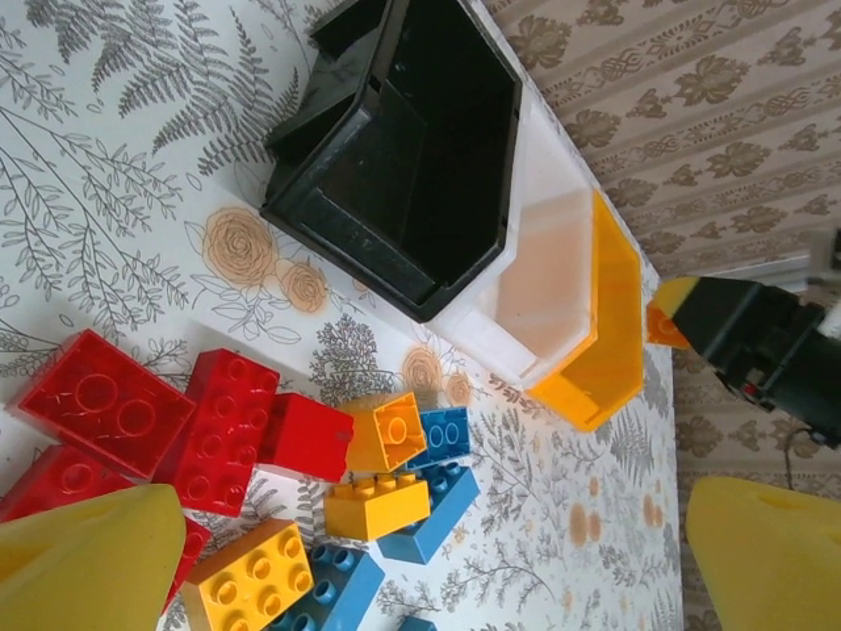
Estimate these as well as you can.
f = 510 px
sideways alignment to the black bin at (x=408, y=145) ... Left by 0.015 m
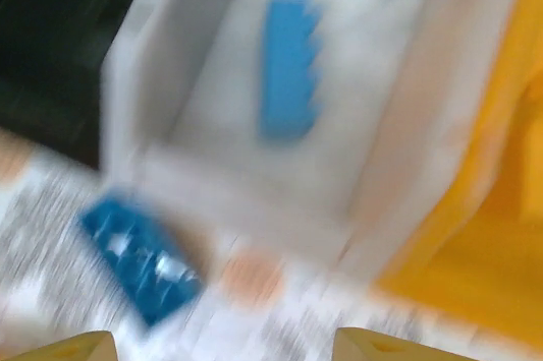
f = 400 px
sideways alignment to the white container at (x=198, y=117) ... Left by 0.012 m
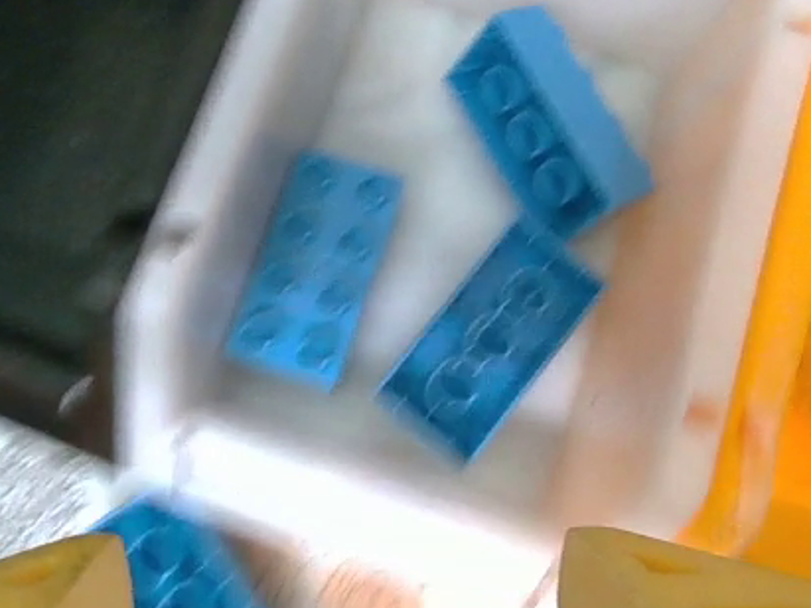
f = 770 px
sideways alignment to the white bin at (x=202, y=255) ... Left by 0.029 m
